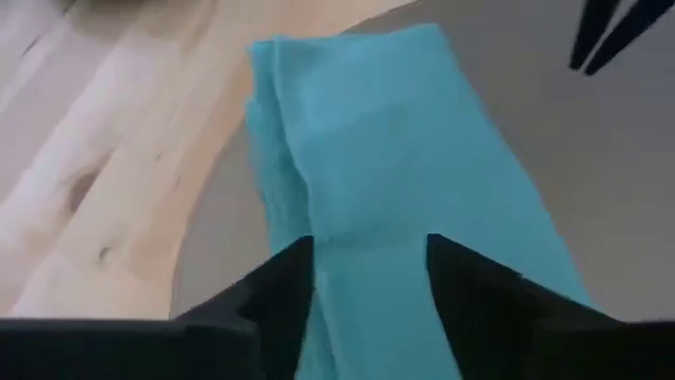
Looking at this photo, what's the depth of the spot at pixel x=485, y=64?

20.4 centimeters

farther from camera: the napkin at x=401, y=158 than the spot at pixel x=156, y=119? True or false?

false

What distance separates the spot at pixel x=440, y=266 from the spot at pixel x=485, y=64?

15.9 centimeters

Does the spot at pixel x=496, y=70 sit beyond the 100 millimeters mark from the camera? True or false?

true

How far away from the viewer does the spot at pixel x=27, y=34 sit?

23.8 centimeters

